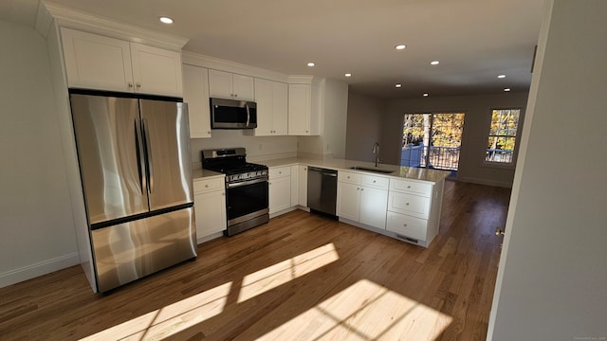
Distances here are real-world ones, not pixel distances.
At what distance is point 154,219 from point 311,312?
1795 mm

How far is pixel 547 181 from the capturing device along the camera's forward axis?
781 millimetres

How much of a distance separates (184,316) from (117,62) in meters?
2.31

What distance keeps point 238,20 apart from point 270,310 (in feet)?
8.32

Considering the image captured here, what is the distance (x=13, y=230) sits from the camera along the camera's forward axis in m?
2.50

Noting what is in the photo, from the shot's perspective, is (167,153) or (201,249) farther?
(201,249)

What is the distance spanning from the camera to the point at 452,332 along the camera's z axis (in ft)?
6.43

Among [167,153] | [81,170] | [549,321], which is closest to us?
[549,321]

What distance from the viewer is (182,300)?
2297 millimetres

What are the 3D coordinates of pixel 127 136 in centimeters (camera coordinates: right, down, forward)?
(-162, -31, 233)

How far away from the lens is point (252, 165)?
3955mm

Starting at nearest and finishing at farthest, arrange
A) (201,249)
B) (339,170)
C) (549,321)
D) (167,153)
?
(549,321)
(167,153)
(201,249)
(339,170)

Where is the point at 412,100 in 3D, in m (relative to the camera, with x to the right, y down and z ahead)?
(3.41, -2.19, 7.97)

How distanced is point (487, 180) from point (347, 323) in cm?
694

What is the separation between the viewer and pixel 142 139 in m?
2.41

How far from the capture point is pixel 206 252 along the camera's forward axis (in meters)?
3.16

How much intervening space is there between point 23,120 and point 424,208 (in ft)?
14.6

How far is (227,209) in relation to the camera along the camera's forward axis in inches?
138

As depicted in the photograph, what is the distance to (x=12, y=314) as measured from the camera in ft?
6.93

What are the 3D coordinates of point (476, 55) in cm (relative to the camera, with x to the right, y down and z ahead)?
(216, -144, 316)

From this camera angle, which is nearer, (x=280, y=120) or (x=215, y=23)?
(x=215, y=23)

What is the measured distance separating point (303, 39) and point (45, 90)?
8.68 ft

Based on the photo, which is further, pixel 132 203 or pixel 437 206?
pixel 437 206
